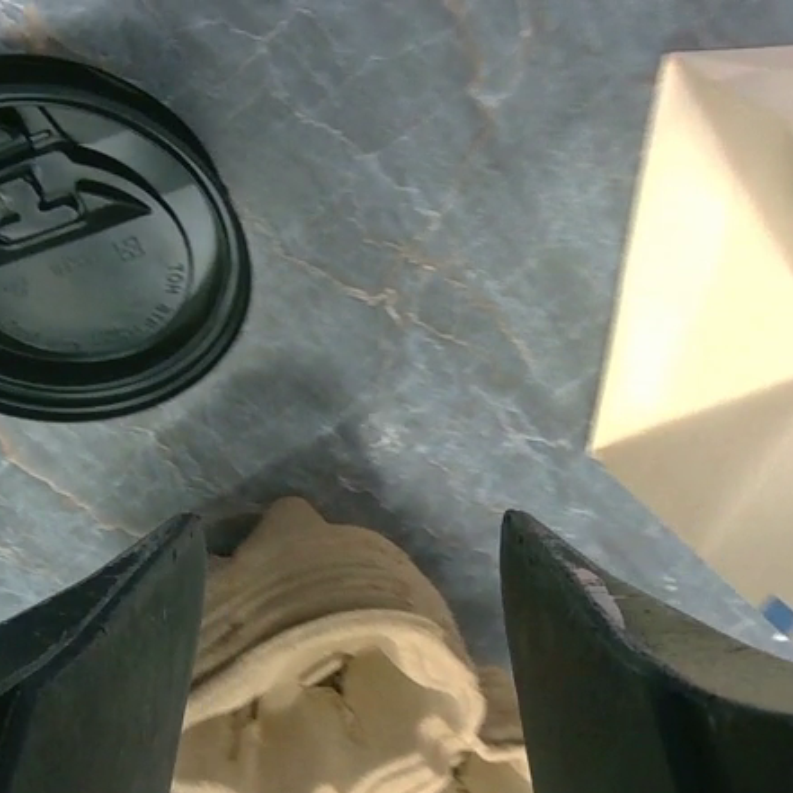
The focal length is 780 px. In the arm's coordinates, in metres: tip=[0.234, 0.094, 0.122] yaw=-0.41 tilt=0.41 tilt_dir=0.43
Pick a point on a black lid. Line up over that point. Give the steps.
Black lid: at (42, 265)
Going straight down, the gripper lands at: (248, 298)
Offset right in the picture ≈ -0.054 m
Offset up in the picture ≈ 0.027 m
Picture right, in the arm's axes = (cos(yaw), sin(yaw)) = (cos(-0.41), sin(-0.41)) = (0.917, -0.399)
Picture up, in the arm's axes = (-sin(yaw), cos(yaw)) = (0.399, 0.917)
Move = offset right * picture right + offset up * picture up = -0.054 * (0.917, -0.399) + 0.027 * (0.399, 0.917) = (-0.039, 0.046) m
Goal = tip + move = (0.234, 0.094) + (-0.039, 0.046) = (0.195, 0.140) m
Length of the move = sqrt((-0.039)^2 + 0.046^2) = 0.060 m
Already lined up (within 0.02 m)? 0.060 >= 0.02, so no
